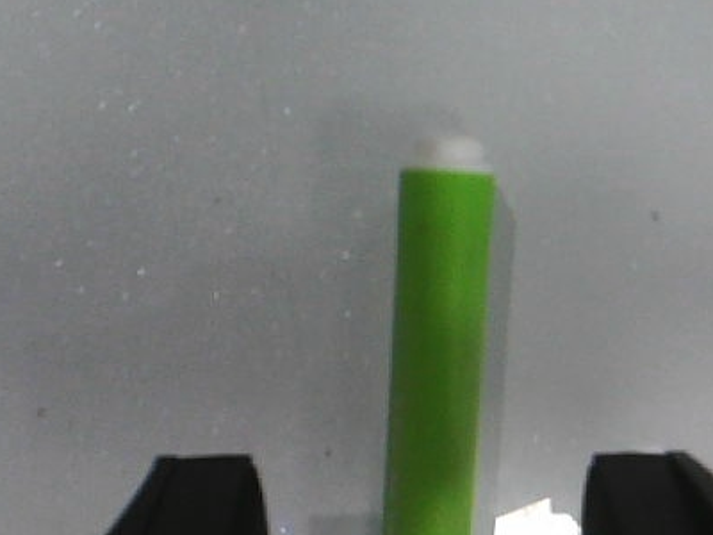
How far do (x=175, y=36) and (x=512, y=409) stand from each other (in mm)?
89

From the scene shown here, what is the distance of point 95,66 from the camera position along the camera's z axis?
0.518 ft

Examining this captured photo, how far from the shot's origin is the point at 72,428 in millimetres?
161

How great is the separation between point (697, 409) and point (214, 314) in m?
0.088

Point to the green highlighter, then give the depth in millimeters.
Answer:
(441, 414), 144 millimeters

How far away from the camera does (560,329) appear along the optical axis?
15.5cm

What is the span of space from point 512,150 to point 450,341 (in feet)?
0.120

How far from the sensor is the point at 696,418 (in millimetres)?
154

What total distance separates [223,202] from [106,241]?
0.022 m

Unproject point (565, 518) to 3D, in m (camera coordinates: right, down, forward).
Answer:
(0.038, 0.045, 0.157)

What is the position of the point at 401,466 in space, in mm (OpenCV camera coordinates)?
(8, 34, 148)

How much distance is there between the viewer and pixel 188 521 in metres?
0.094

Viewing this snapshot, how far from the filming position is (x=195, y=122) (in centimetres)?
15.7

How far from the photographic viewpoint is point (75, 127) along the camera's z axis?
158mm

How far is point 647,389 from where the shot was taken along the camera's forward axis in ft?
0.507
